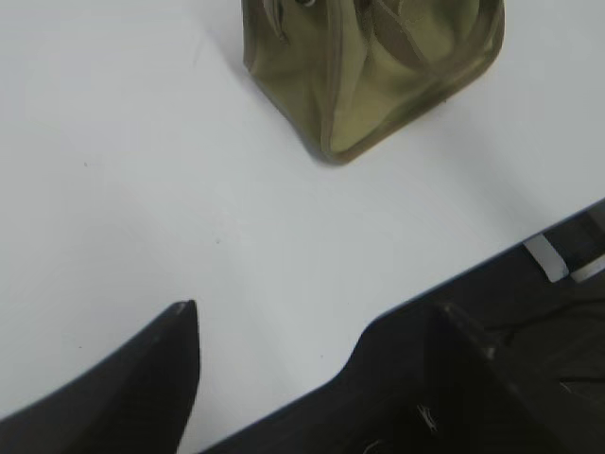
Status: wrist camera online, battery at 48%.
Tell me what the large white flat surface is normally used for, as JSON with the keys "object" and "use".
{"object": "white tabletop", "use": "supporting objects and providing a surface to work on"}

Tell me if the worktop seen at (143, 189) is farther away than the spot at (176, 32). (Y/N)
N

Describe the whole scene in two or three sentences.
A white tabletop with a few small dark specks fills most of the view, and an olive-tan item that looks like fabric sits at the top edge. Blurry dark gripper fingers show at the bottom, and the area beyond the table's edge is dark.

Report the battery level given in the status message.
The battery level is 48%.

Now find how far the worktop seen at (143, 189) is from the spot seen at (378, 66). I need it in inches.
It's about 8.4 in.

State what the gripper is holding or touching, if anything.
The gripper doesn't appear to be holding or touching anything.

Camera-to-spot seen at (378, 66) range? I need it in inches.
Depth: 14.0 in.

